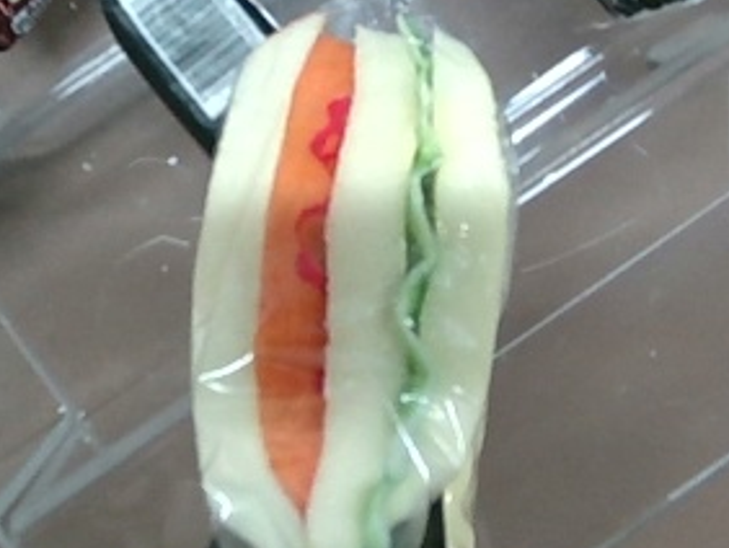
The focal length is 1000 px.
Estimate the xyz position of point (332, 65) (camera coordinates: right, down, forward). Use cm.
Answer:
(-0.5, -3.1, 14.8)

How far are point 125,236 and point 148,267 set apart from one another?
13 millimetres

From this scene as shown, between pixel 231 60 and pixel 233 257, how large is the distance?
80 millimetres

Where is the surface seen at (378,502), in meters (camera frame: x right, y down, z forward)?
(0.002, 0.028, 0.126)

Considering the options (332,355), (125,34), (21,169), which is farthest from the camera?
(21,169)

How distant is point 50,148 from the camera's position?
1.134 feet

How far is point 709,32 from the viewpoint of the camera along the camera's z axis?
0.203 metres

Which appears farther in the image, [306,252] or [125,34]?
[125,34]

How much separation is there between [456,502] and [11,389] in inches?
10.38

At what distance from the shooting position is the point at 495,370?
14.07 inches

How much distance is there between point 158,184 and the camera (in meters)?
0.348

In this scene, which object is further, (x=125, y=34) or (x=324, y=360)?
(x=125, y=34)

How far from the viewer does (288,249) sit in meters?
0.133

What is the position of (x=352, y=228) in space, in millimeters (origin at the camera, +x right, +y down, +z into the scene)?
(-2, -6, 132)

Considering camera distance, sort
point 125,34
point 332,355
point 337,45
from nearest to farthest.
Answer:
1. point 332,355
2. point 337,45
3. point 125,34

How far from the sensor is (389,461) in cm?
12.8

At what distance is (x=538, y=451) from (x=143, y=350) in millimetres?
145

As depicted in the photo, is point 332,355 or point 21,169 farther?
point 21,169

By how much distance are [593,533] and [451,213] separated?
0.264 m

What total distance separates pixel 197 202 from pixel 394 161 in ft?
0.731

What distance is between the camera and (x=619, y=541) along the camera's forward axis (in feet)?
1.211

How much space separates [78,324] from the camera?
0.356m

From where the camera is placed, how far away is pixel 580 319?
0.354 metres
